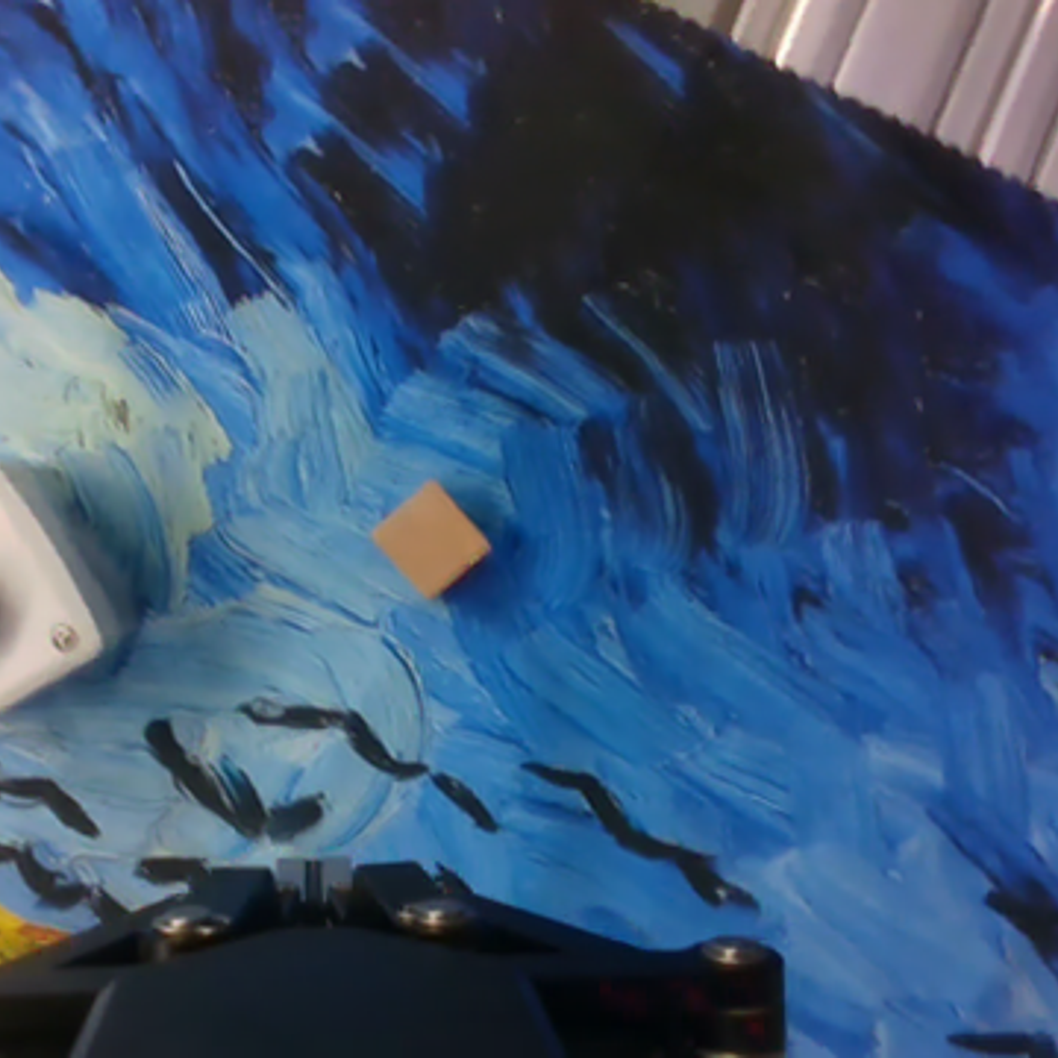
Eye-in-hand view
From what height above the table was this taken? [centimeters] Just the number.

47.4

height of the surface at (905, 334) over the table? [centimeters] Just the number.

0.0

